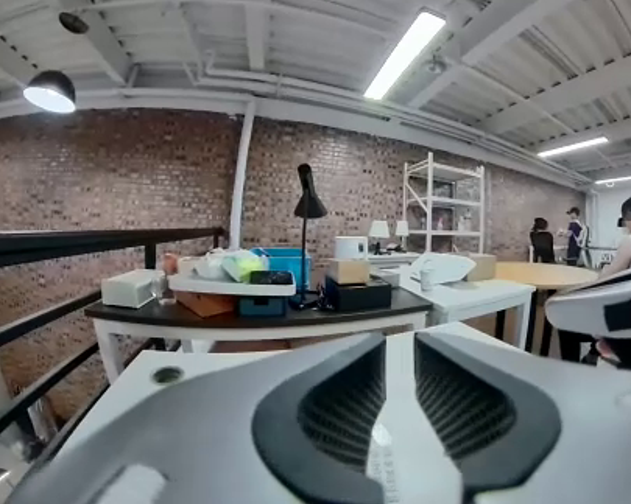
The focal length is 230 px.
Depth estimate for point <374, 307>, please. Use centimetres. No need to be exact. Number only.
80
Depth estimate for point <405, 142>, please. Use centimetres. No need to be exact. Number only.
291
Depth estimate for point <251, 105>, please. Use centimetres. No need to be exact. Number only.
253
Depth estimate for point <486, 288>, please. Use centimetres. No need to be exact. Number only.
88
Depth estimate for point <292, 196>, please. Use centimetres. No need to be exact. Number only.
281
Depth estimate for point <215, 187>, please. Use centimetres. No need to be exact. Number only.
271
